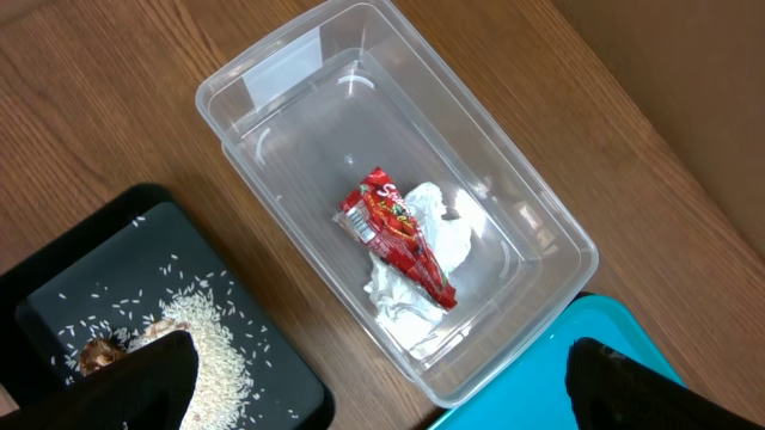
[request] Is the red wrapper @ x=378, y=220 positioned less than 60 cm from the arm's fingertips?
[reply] yes
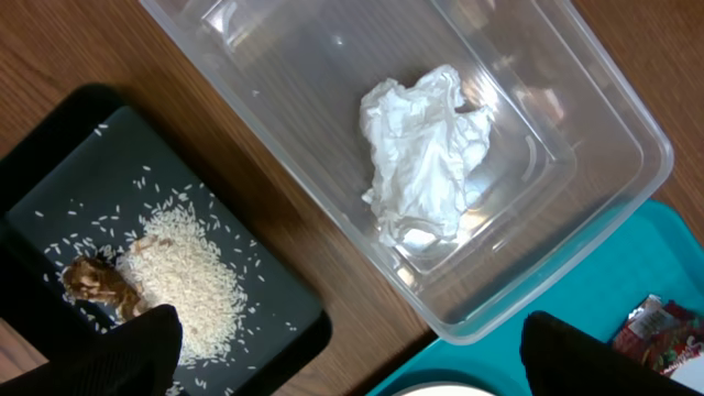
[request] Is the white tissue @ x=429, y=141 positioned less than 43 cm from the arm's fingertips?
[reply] yes
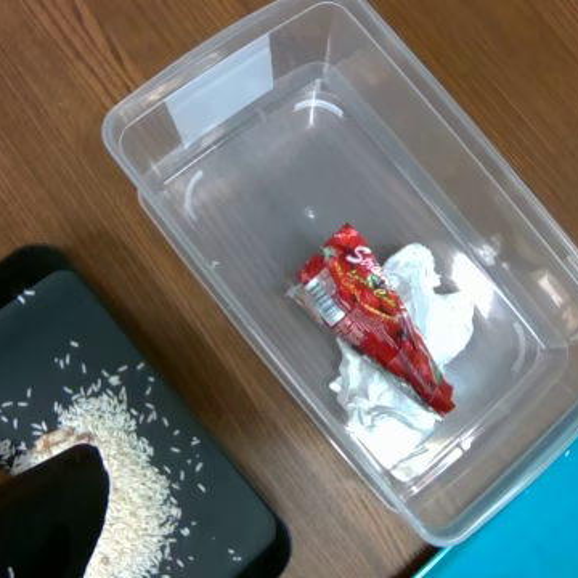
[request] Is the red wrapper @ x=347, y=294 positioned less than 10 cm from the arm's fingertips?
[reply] no
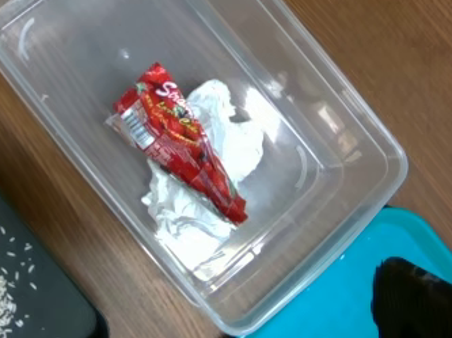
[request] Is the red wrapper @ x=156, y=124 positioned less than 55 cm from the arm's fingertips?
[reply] yes
